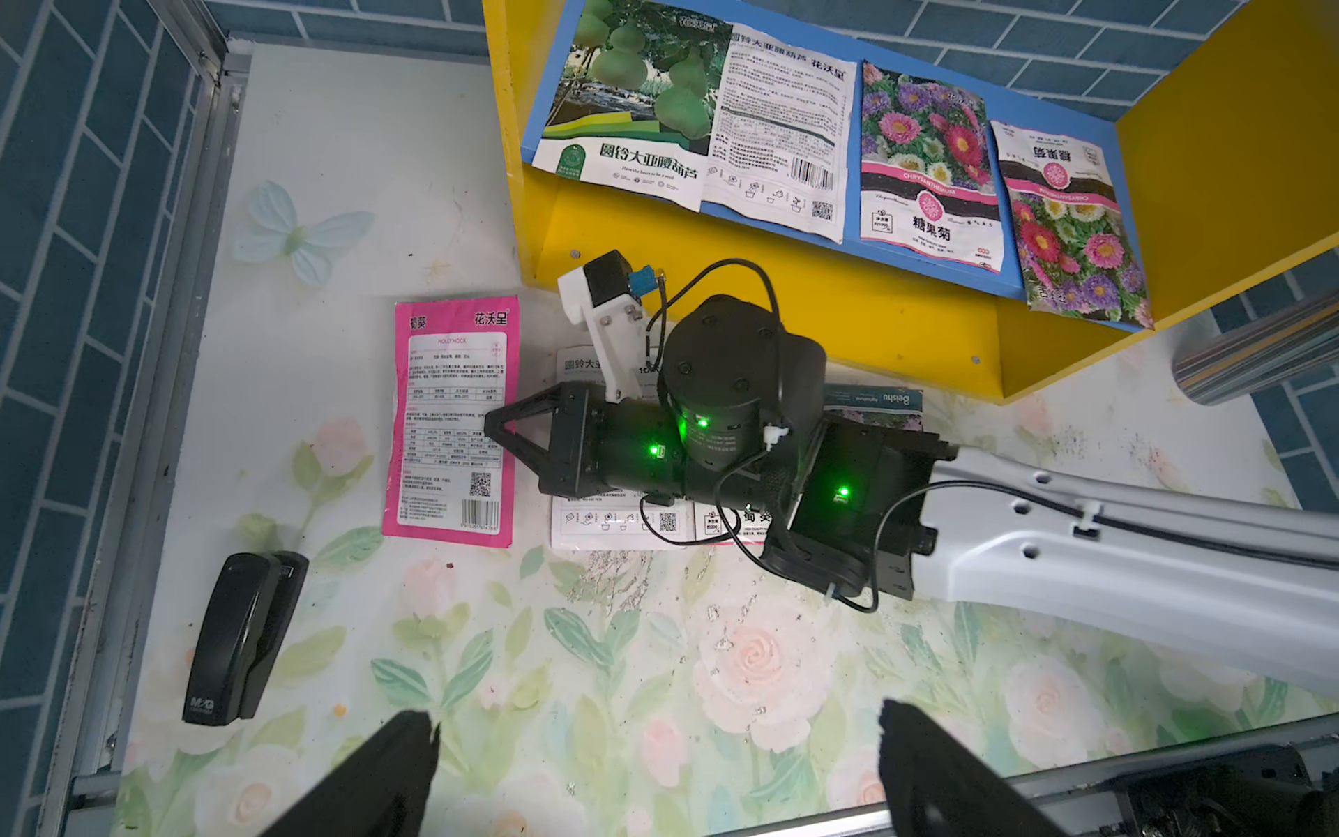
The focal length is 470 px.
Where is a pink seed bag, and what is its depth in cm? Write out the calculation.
Pixel: (449, 405)
Edges: (447, 541), (456, 300)
Span in the image = sqrt((456 - 447)^2 + (541 - 300)^2) = 241 px
True span ≈ 18.6 cm
Depth = focal length * true span / span in the image = 470 * 18.6 / 241 = 36.3 cm
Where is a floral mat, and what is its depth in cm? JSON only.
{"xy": [652, 653], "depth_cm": 37.4}
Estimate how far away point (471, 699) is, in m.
0.345
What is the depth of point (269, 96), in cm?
46.5
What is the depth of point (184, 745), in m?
0.310
